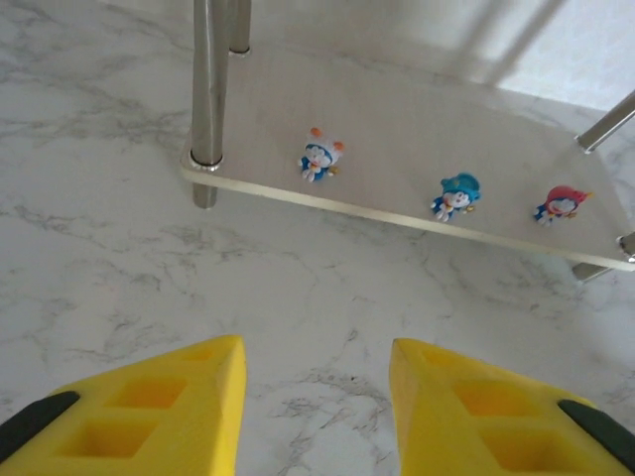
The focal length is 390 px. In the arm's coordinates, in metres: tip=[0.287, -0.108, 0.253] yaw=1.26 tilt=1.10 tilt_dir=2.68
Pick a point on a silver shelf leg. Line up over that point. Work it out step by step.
Silver shelf leg: at (208, 89)
Spot straight below the gripper: (229, 438)
Gap right in the picture ≈ -0.055 m
Gap up in the picture ≈ 0.202 m
Picture right, in the arm's axes = (cos(yaw), sin(yaw)) = (cos(1.26), sin(1.26)) = (0.306, 0.952)
Picture up, in the arm's axes = (-sin(yaw), cos(yaw)) = (-0.952, 0.306)
Move = gap right × picture right + gap up × picture up = -0.055 × (0.306, 0.952) + 0.202 × (-0.952, 0.306) = (-0.209, 0.009) m
New position = tip + move = (0.287, -0.108) + (-0.209, 0.009) = (0.078, -0.099) m
Distance to move = √((-0.209)² + 0.009²) = 0.209 m
Already lined up (within 0.02 m)? 0.209 ≥ 0.02, so no
